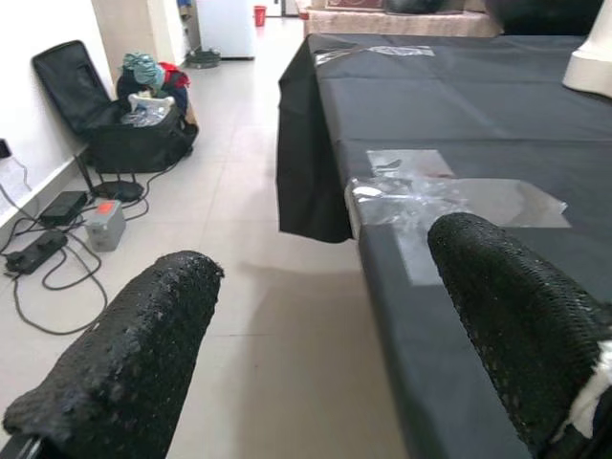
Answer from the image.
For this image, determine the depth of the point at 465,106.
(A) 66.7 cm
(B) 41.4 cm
B
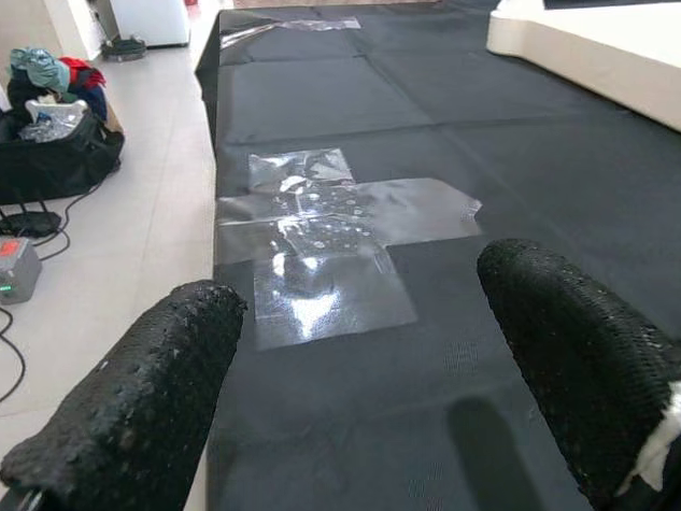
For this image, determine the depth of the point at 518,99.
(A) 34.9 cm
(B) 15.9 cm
A
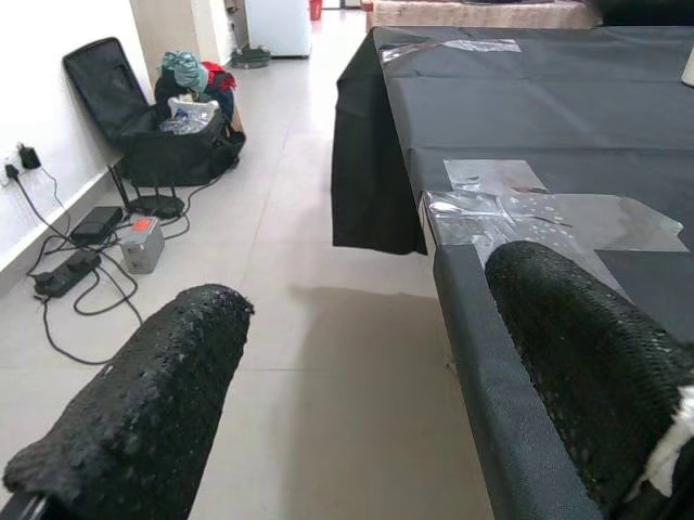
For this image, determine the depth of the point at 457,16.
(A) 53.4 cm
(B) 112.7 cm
B
